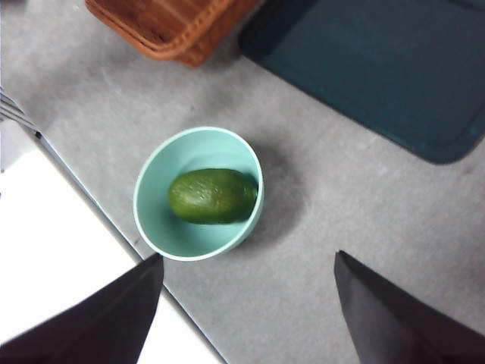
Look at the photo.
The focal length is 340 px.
<question>The bowl located at (x=206, y=147) or the green avocado located at (x=204, y=196): which one is nearer the fingertips?</question>
<answer>green avocado</answer>
